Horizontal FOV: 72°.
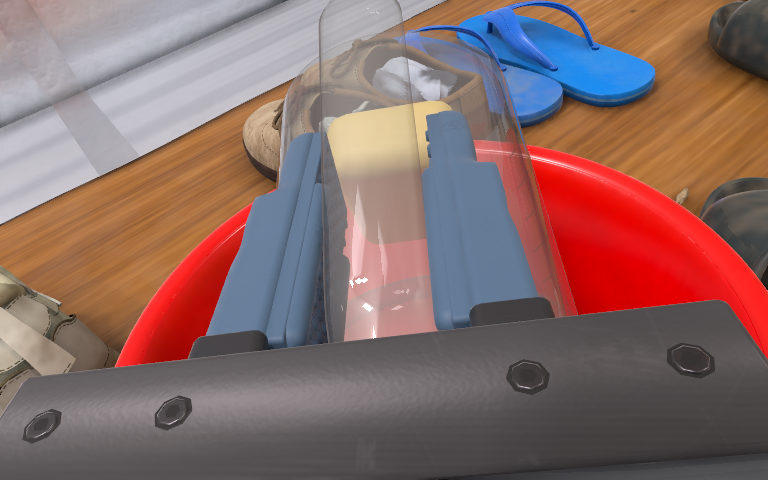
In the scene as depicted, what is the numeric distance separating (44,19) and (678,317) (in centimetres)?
85.7

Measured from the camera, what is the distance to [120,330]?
42.2 centimetres

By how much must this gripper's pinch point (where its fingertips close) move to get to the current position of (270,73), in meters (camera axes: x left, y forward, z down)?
(0.151, 0.553, -0.200)

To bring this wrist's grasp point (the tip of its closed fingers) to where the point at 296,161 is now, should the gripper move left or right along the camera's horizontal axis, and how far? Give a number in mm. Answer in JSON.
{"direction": "left", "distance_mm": 22}

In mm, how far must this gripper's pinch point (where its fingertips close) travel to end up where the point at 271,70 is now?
614

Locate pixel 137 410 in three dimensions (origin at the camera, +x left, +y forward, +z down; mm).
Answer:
(31, 67, 22)

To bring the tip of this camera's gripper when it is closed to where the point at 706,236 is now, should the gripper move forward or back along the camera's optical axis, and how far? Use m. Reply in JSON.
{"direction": "forward", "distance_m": 0.083}

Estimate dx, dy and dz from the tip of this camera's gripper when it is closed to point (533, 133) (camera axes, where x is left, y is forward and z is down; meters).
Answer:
(-0.145, 0.361, -0.082)

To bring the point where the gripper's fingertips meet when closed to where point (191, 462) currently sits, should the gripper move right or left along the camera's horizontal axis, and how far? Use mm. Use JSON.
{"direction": "left", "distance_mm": 22}

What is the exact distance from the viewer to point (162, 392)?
0.225 ft

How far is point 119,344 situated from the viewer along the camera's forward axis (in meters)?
0.412

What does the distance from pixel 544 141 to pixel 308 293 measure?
0.450 m

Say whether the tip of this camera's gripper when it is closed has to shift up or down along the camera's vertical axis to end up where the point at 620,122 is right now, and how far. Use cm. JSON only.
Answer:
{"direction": "up", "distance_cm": 9.0}

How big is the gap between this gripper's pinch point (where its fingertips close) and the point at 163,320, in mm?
166

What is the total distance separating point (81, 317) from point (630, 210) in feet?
1.383

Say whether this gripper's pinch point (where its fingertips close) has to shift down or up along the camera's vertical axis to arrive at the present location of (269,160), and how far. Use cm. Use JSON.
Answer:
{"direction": "up", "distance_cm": 5.5}

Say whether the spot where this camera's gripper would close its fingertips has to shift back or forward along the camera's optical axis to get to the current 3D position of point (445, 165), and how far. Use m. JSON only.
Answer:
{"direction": "back", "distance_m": 0.033}

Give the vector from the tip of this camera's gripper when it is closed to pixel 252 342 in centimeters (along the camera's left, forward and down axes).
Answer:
(2.1, -6.8, 3.8)

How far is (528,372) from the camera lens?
0.061m

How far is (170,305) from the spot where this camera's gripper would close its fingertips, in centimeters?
16.6
